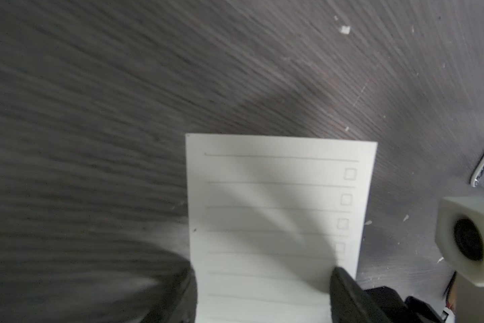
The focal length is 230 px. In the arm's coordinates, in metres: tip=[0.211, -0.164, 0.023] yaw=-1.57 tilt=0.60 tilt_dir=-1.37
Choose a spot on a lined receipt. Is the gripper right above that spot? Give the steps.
Lined receipt: at (275, 211)
Where the gripper would land: (259, 280)
Error right in the image ≈ 0.009 m
Error up in the image ≈ 0.028 m
Image right, in the arm's axes = (cos(yaw), sin(yaw)) = (cos(-1.57), sin(-1.57)) = (0.001, -1.000)
Image up, in the arm's axes = (-sin(yaw), cos(yaw)) = (1.000, 0.001)
Move = error right × image right + error up × image up = 0.009 × (0.001, -1.000) + 0.028 × (1.000, 0.001) = (0.028, -0.009) m
Goal = tip + move = (0.211, -0.164) + (0.028, -0.009) = (0.239, -0.173) m
Length of the move = √(0.028² + (-0.009)²) = 0.029 m
Lined up (within 0.02 m)? 0.029 ≥ 0.02, so no
